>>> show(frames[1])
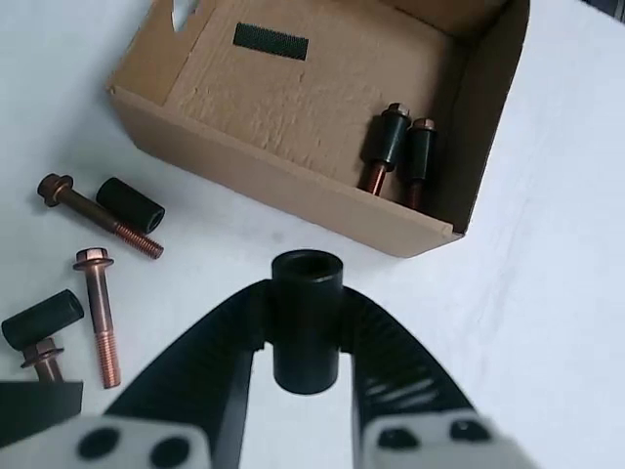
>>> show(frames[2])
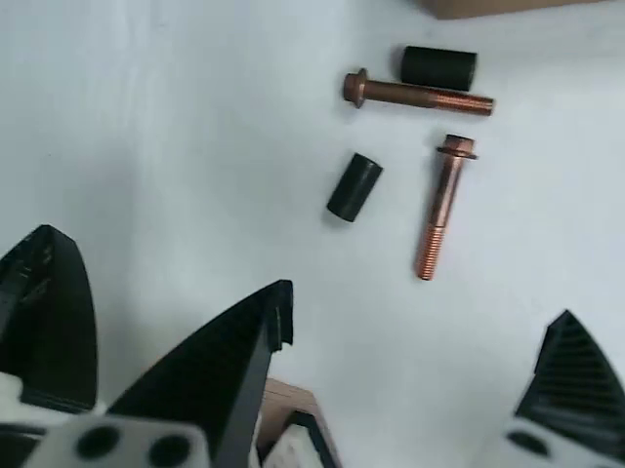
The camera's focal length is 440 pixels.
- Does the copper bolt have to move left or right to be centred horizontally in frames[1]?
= right
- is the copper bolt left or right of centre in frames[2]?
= right
